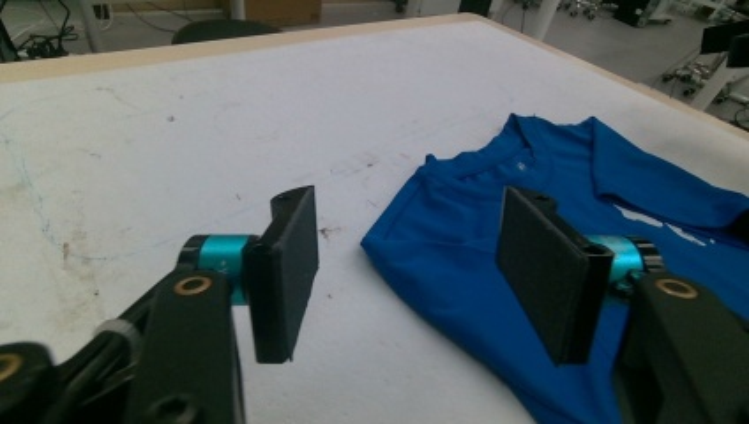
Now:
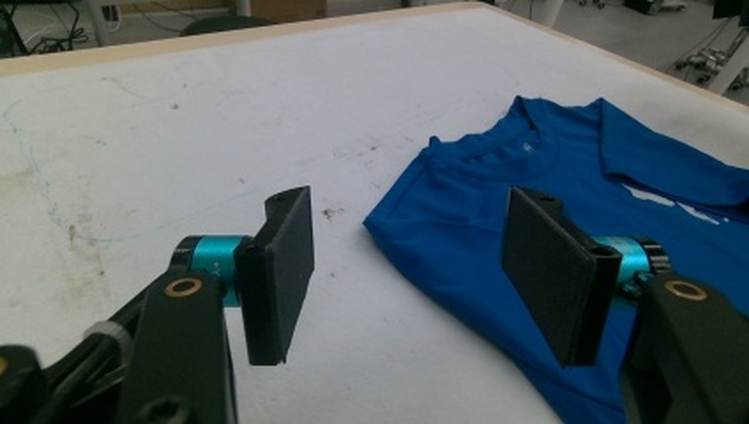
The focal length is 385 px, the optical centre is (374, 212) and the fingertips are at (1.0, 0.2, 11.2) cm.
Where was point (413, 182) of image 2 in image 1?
[409, 200]
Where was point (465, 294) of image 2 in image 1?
[461, 317]
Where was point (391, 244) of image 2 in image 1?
[388, 266]
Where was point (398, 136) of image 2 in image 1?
[394, 153]
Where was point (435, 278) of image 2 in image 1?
[432, 301]
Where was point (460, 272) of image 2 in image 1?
[456, 295]
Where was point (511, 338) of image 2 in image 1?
[506, 362]
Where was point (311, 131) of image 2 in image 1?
[308, 146]
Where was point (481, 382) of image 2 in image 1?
[476, 407]
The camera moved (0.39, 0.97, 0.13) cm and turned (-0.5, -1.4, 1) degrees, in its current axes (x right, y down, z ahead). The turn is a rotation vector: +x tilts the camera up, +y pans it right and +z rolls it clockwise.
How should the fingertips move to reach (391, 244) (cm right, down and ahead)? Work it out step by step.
Same point in image 1: (388, 266)
Lens distortion: small
Corrected for the turn = (388, 266) rotated by (0.5, 1.4, -1) degrees = (398, 262)
Parallax in y = 262 - 244 = 18 px
Pixels from centre = 262 - 212 = 50 px
Depth = (focal length · move down - pixels from centre · move ahead) / parallax = (385 · 0.97 - 50 · 0.13) / 18 = (373.45 - 6.5) / 18 = 366.95 / 18 = 20.4 cm
Right of the camera = (x - centre x) · depth / focal length = (391 - 374) · 20.4 / 385 = 0.9 cm
Down from the camera = (y - centre y) · depth / focal length = (244 - 212) · 20.4 / 385 = 1.7 cm
Offset = (right, down, depth) - fingertips = (0.9, 1.7, 20.4) - (1.0, 0.2, 11.2) = (-0.1, 1.5, 9.2) cm
Between the fingers? no
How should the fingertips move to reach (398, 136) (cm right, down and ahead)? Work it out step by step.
Same point in image 1: (394, 153)
Lens distortion: small
Corrected for the turn = (394, 153) rotated by (0.5, 1.4, -1) degrees = (402, 149)
Parallax in y = 149 - 136 = 13 px
Pixels from centre = 149 - 212 = -63 px
Depth = (focal length · move down - pixels from centre · move ahead) / parallax = (385 · 0.97 - (-63) · 0.13) / 13 = (373.45 - (-8.19)) / 13 = 381.64 / 13 = 29.4 cm
Right of the camera = (x - centre x) · depth / focal length = (398 - 374) · 29.4 / 385 = 1.8 cm
Down from the camera = (y - centre y) · depth / focal length = (136 - 212) · 29.4 / 385 = -5.8 cm
Offset = (right, down, depth) - fingertips = (1.8, -5.8, 29.4) - (1.0, 0.2, 11.2) = (0.8, -6.0, 18.2) cm
Between the fingers? no
